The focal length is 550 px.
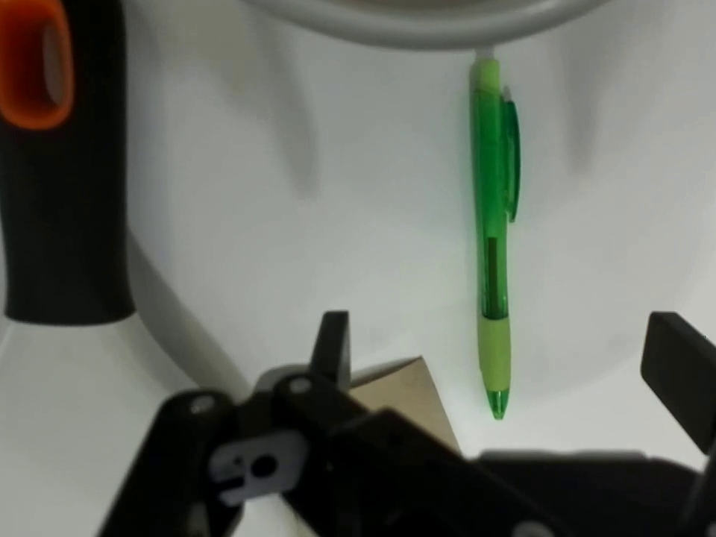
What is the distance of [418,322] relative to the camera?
0.215 metres

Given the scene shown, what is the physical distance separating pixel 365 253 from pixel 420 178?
34mm

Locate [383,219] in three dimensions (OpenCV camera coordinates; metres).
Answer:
(0.009, -0.018, 0.197)

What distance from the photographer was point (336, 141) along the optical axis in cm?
18.6

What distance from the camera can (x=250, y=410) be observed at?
11.6 cm

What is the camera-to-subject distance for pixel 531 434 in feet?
0.788

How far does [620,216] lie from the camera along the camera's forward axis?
0.199 m

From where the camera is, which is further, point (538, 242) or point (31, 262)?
point (538, 242)

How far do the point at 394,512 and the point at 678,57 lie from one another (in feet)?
0.572

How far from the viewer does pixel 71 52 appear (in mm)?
147

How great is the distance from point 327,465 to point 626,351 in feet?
0.568

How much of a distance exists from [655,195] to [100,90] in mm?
186

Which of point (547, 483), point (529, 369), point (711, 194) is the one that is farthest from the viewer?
point (529, 369)

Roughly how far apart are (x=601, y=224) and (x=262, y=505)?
17.1 cm

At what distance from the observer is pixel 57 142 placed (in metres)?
0.153

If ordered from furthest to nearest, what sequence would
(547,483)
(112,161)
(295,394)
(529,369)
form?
1. (529,369)
2. (112,161)
3. (295,394)
4. (547,483)

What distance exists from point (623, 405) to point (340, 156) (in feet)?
0.543

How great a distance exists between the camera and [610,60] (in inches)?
6.94

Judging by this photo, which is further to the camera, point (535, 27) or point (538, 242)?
point (538, 242)

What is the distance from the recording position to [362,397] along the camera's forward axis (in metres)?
0.226

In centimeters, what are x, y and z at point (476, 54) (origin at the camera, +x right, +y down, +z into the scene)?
(3.8, -6.9, 17.5)

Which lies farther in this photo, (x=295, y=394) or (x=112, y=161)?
(x=112, y=161)

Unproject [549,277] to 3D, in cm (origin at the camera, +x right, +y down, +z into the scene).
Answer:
(7.4, 0.3, 20.8)
